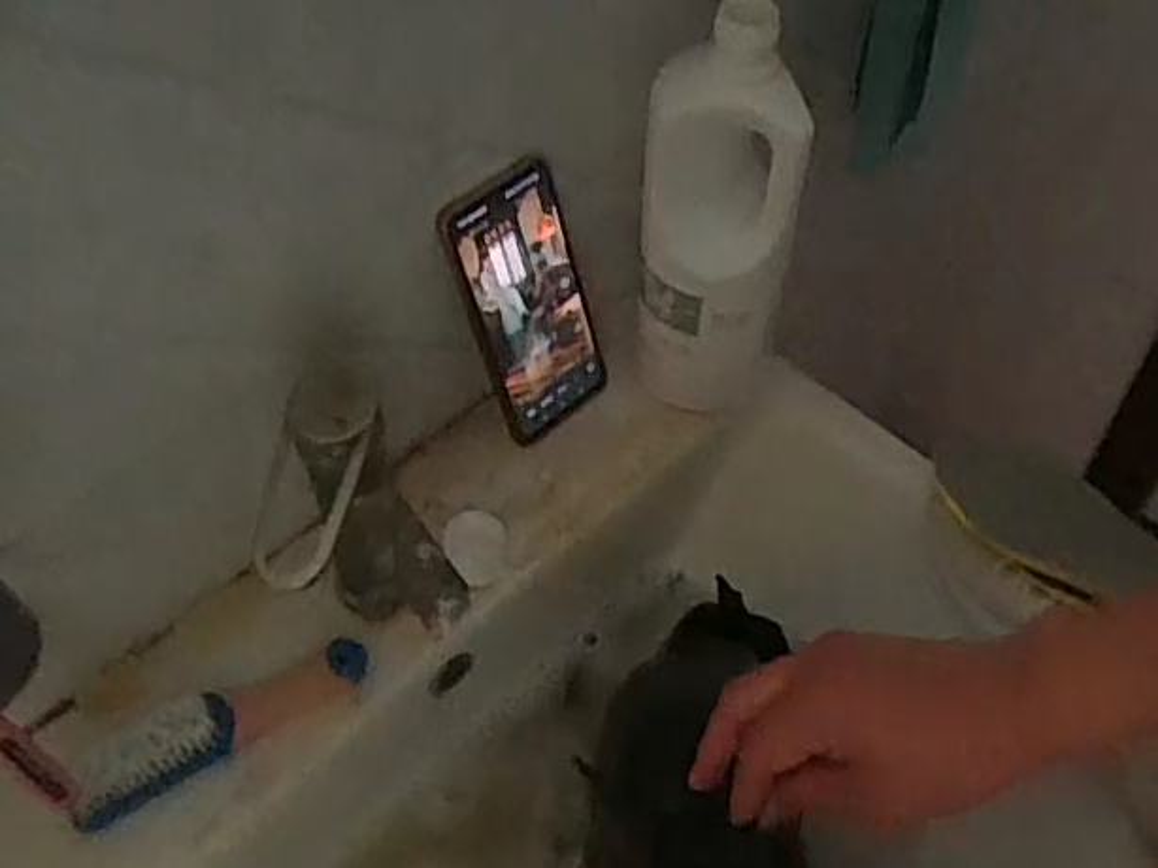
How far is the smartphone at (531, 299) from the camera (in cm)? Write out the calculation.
Edges: (487, 179), (570, 414)
True size across the view ≈ 14.9 cm
Size in the image = √((570 − 487)² + (414 − 179)²) = 249 px
Focal length ≈ 1080 px
Distance from the camera = focal length × true size / size in the image = 1080 × 14.9 / 249 = 64.6 cm
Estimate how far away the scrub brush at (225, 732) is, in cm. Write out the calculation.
Edges: (71, 812), (369, 650)
True size across the view ≈ 17.6 cm
Size in the image = √((369 − 71)² + (812 − 650)²) = 339 px
Distance from the camera = focal length × true size / size in the image = 1080 × 17.6 / 339 = 56.1 cm
